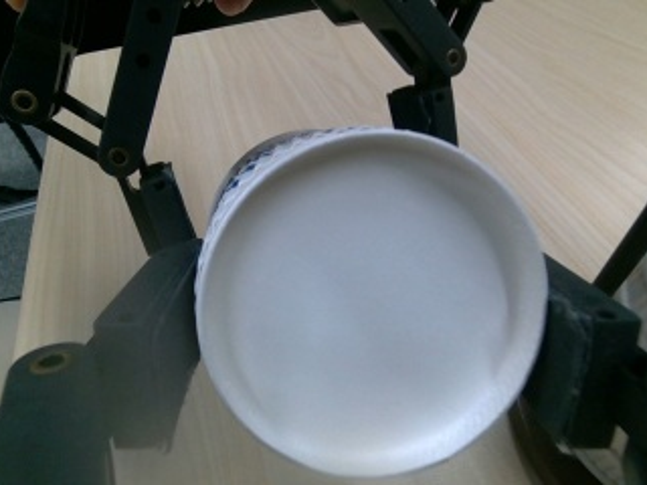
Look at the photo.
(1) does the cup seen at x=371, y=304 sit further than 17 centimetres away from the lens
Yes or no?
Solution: No.
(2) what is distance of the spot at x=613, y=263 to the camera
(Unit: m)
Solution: Somewhere near 0.128 metres.
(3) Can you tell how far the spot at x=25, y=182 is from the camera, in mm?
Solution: Its depth is about 1279 millimetres.
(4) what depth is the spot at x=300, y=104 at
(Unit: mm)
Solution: About 351 millimetres from the camera.
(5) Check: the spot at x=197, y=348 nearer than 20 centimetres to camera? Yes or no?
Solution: Yes.
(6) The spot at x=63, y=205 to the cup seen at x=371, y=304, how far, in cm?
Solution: 27.4 centimetres or so.
